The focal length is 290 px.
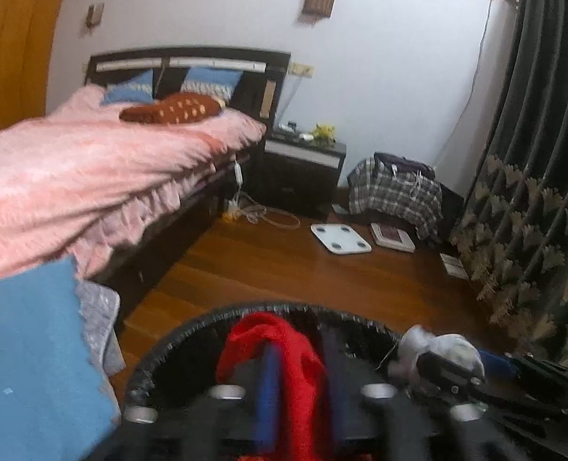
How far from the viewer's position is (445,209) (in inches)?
68.63

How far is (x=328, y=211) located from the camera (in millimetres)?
1793

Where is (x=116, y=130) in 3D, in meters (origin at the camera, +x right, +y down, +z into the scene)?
(-0.745, -0.463, 1.076)

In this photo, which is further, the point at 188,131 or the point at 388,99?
the point at 388,99

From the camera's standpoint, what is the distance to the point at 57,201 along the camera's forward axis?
0.540 metres

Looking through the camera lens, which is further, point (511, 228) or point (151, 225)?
point (511, 228)

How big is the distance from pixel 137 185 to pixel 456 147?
197.4 centimetres

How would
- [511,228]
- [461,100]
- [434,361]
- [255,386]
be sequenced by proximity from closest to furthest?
[255,386] < [434,361] < [511,228] < [461,100]

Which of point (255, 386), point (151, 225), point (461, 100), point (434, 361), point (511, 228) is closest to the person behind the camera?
point (255, 386)

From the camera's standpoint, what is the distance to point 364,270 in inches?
55.51

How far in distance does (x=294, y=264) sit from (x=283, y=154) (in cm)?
70.2

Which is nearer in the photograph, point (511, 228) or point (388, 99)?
point (511, 228)

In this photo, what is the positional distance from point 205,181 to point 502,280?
1498 millimetres

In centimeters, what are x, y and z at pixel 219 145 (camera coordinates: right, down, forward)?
(-29.9, -39.9, 127.8)

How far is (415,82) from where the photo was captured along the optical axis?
65.06 inches

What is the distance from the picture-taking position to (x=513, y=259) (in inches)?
41.44

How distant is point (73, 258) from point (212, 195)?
106.1cm

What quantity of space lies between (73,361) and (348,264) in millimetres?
1331

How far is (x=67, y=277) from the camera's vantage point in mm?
318

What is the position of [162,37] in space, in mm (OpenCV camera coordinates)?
(-1003, -1601, 1813)

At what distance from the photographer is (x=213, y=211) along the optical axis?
1.485 metres

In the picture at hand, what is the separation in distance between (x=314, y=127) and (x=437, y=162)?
914 mm

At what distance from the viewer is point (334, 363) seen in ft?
0.293
